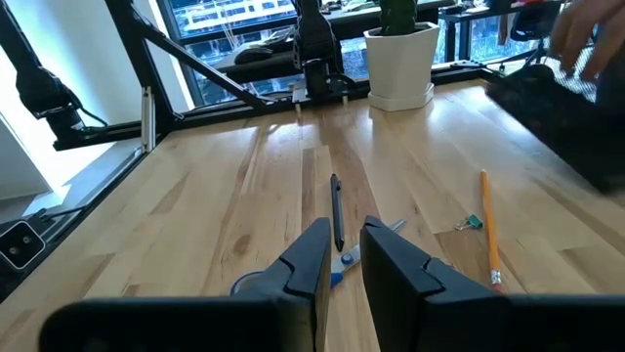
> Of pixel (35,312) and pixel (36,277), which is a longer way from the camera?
Pixel (36,277).
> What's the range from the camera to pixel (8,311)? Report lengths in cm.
32.0cm.
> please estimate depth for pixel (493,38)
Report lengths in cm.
334.5cm.
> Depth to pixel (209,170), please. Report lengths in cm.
54.5cm.
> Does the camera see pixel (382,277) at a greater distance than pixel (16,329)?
No.
